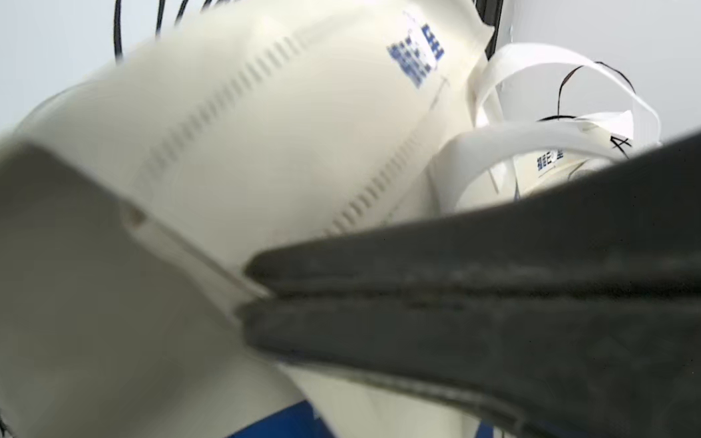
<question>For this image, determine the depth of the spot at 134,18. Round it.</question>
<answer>42 cm</answer>
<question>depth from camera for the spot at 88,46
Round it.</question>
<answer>40 cm</answer>
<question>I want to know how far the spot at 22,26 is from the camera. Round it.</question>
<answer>38 cm</answer>
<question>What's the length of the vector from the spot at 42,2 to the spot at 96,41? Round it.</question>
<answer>4 cm</answer>
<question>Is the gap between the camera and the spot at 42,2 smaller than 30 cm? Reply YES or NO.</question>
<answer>NO</answer>
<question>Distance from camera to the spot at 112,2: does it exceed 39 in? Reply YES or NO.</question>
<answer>NO</answer>
